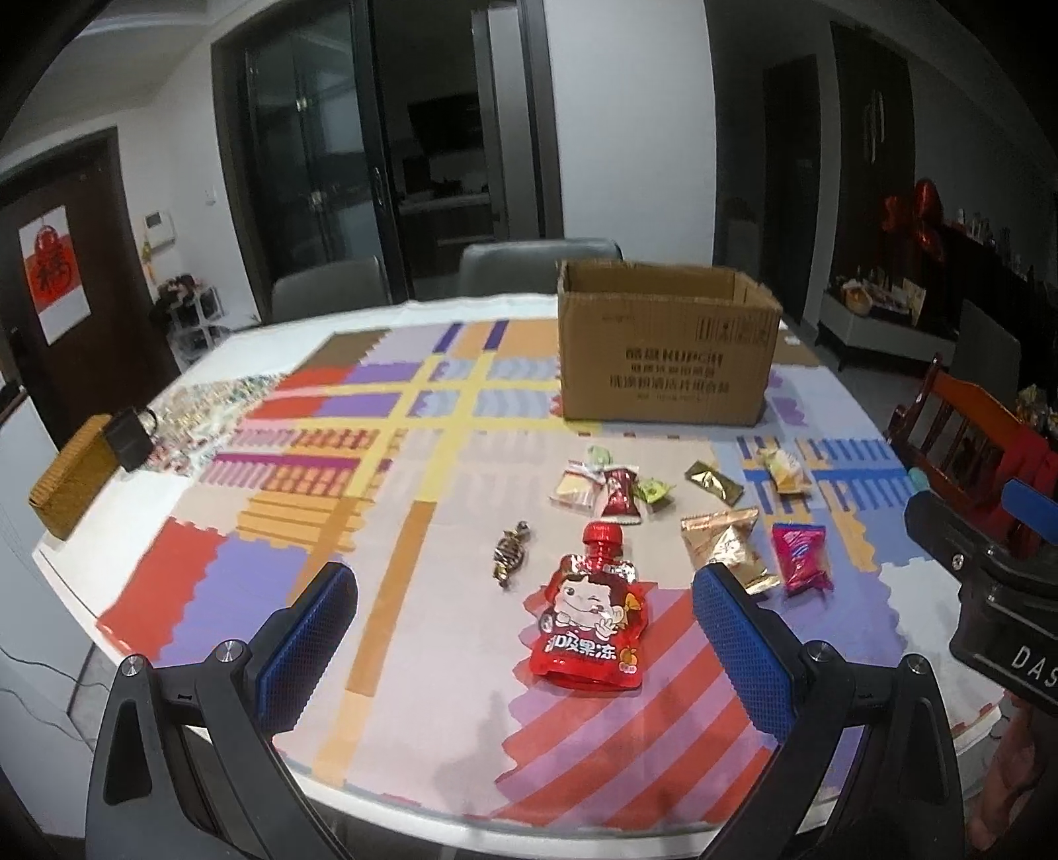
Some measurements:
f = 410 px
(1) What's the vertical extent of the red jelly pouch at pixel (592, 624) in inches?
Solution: 1.1
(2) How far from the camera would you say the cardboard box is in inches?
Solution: 14.9
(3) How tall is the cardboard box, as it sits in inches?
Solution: 6.0
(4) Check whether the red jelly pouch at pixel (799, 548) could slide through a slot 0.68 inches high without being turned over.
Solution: Nope.
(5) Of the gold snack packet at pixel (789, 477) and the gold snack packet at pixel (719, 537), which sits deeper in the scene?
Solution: gold snack packet at pixel (789, 477)
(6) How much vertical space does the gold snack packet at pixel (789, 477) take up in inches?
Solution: 1.2
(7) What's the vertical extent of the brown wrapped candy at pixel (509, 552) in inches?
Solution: 0.7
